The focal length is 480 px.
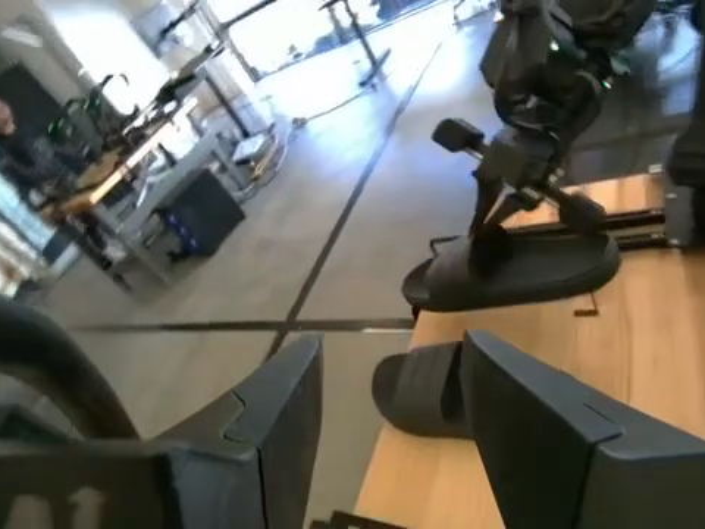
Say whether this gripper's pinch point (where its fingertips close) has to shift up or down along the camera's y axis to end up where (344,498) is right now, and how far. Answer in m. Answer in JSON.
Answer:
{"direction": "down", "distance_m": 0.782}

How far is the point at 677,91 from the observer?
7.509 feet

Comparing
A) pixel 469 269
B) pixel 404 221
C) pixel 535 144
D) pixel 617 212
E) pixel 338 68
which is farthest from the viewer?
pixel 338 68

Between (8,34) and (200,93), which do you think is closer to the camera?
(8,34)

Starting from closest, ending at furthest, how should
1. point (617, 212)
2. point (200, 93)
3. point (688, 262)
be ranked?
point (688, 262) → point (617, 212) → point (200, 93)

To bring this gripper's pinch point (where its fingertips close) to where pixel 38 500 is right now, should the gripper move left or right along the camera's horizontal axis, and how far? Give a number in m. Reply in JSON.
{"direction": "left", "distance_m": 0.033}

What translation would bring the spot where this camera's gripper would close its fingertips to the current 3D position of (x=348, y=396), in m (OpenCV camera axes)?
(-0.025, 0.513, 1.816)

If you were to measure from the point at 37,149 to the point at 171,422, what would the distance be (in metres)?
2.152

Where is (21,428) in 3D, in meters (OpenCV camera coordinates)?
(-1.548, 0.765, 2.186)

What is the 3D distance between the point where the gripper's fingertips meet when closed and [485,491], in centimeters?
41.0

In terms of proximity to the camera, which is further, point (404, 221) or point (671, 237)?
point (404, 221)

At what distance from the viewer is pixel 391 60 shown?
473.6 cm

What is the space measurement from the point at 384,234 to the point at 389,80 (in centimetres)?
231.1

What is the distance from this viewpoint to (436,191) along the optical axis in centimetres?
271.1

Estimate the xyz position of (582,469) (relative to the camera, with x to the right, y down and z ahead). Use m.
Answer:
(0.029, 0.026, 0.060)

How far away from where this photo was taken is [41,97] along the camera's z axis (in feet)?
11.842

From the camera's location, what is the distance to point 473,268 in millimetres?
514

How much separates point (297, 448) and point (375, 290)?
2.266m

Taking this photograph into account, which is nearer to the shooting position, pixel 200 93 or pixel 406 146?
pixel 406 146

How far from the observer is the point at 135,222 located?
328.4 cm

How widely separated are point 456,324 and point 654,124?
2117mm

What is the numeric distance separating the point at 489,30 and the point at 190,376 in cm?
371.8

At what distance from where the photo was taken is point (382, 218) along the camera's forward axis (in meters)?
2.771

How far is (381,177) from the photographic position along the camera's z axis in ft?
10.280

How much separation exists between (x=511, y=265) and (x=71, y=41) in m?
4.370

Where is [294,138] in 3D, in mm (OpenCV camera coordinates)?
(-539, -1164, 4421)

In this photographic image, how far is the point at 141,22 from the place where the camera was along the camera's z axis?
391.8 cm
